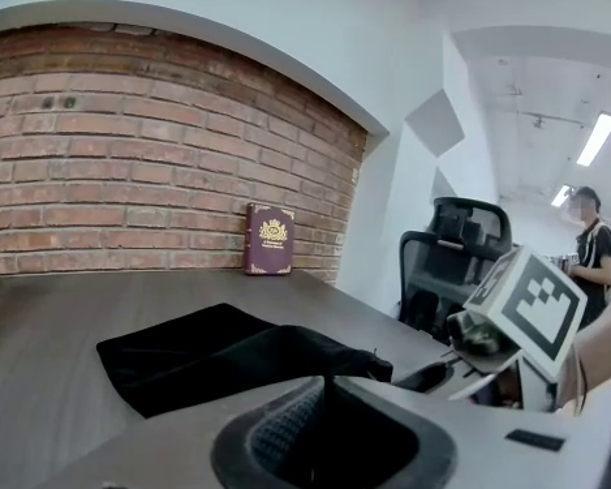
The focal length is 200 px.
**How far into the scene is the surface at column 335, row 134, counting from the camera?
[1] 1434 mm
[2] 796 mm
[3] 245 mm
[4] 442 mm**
2

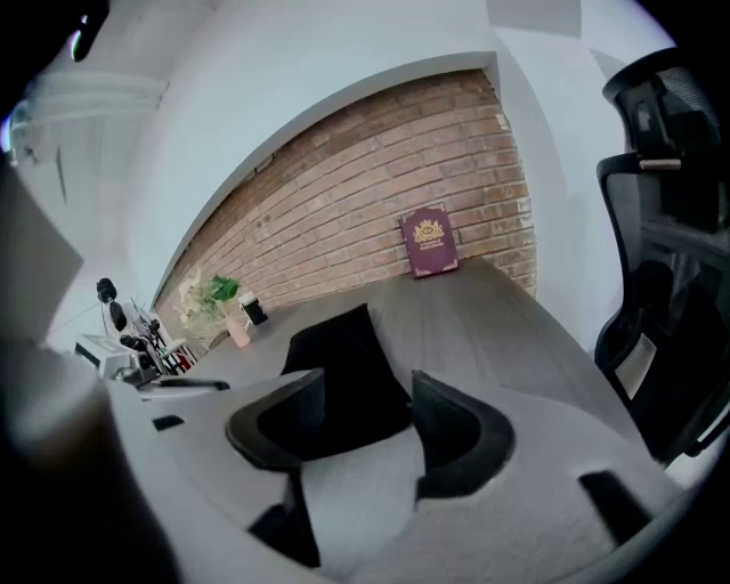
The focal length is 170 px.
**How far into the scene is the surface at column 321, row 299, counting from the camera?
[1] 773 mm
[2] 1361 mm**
1

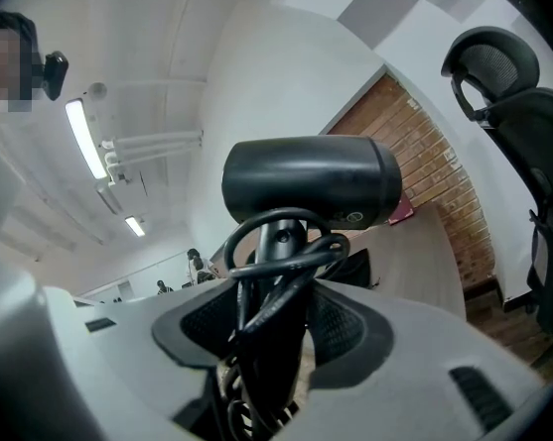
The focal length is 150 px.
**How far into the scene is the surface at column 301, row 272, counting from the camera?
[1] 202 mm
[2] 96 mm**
2

